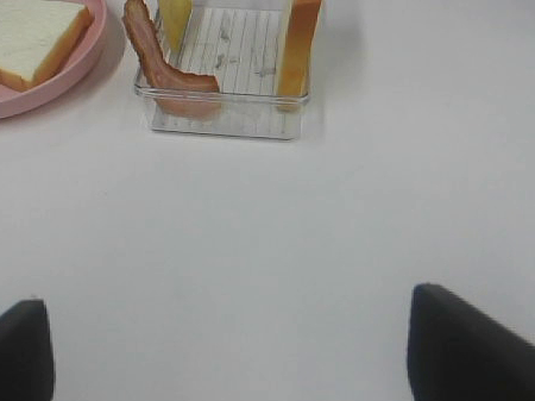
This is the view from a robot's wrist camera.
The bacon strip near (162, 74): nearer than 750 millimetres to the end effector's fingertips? yep
